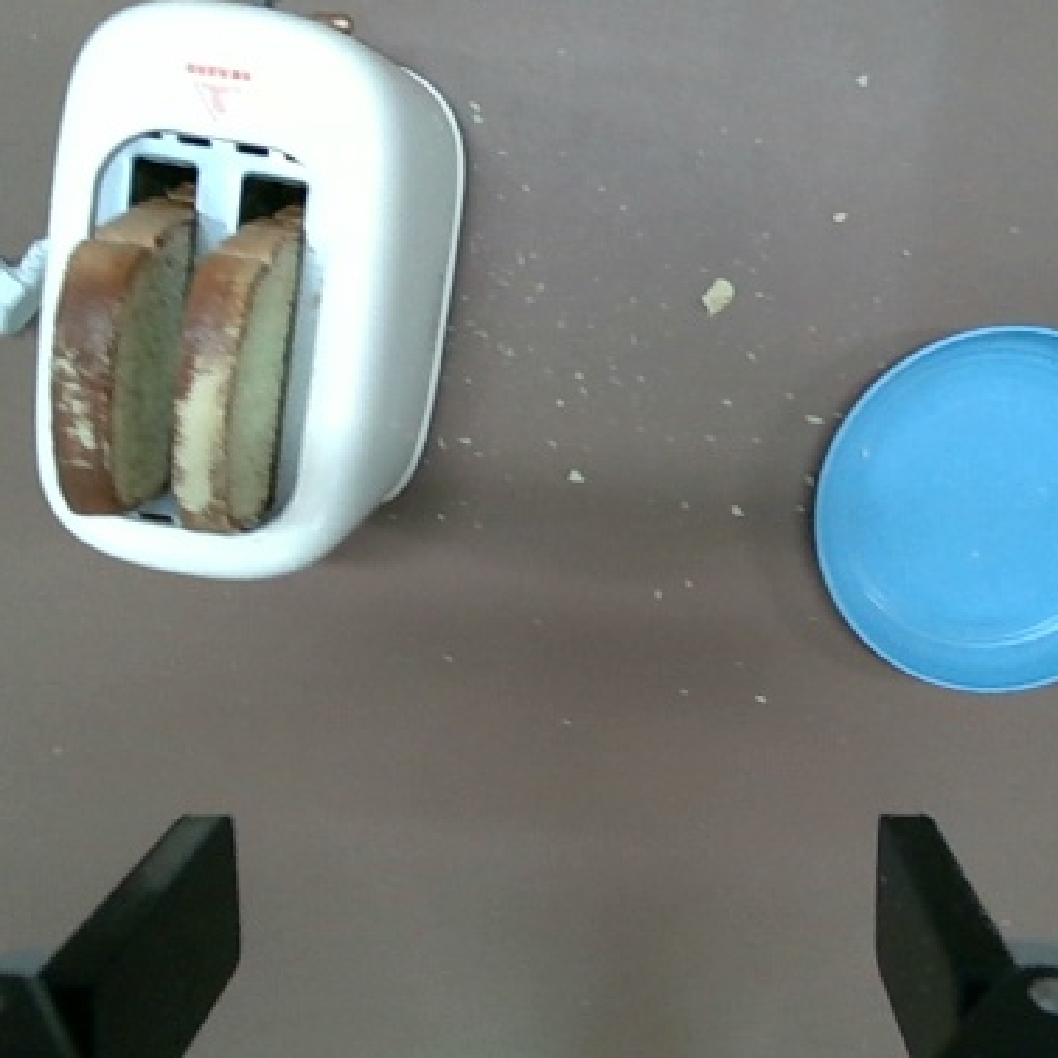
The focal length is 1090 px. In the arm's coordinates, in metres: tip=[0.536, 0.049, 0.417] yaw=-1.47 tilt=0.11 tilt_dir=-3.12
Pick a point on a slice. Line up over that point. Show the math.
Slice: at (119, 324)
Going straight down, the gripper lands at: (617, 390)
Offset right in the picture: about -0.154 m
Offset up in the picture: about 0.061 m
Picture right, in the arm's axes = (cos(yaw), sin(yaw)) = (cos(-1.47), sin(-1.47)) = (0.101, -0.995)
Picture up, in the arm's axes = (-sin(yaw), cos(yaw)) = (0.995, 0.101)
Move = offset right * picture right + offset up * picture up = -0.154 * (0.101, -0.995) + 0.061 * (0.995, 0.101) = (0.045, 0.159) m
Goal = tip + move = (0.536, 0.049) + (0.045, 0.159) = (0.581, 0.208) m
Distance to move = sqrt(0.045^2 + 0.159^2) = 0.165 m
Already lined up (within 0.02 m)? 0.165 >= 0.02, so no
